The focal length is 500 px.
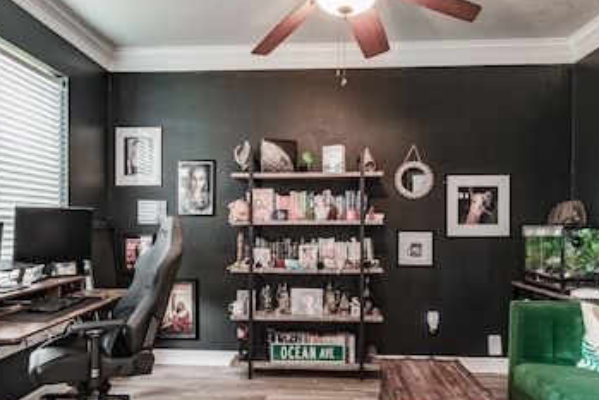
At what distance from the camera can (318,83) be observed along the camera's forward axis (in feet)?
14.4

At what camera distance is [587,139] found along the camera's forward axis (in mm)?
4085

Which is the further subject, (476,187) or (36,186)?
(476,187)

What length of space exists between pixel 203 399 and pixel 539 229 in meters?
2.79

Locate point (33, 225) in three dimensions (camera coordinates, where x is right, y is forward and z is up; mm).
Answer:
(-1644, 3037, -160)

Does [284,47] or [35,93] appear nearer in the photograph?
[35,93]

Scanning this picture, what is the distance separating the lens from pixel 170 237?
2.80 m

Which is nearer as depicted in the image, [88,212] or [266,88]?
[88,212]

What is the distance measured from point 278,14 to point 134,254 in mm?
2366

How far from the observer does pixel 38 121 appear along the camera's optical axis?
3.43 m

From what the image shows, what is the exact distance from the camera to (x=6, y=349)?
2.69 meters

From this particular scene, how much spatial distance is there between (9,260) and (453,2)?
9.54 feet

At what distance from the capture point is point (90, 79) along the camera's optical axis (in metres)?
4.11

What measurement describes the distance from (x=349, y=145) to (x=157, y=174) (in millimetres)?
1704

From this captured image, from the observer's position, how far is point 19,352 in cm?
309

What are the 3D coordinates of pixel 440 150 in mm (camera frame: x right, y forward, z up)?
(1187, 4348, 420)

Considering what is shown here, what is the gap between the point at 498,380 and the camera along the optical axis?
4005mm

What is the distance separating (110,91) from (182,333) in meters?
2.24

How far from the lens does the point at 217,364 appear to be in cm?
428

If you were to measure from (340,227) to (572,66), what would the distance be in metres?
2.33

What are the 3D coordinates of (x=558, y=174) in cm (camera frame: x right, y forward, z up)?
(215, 430, 21)
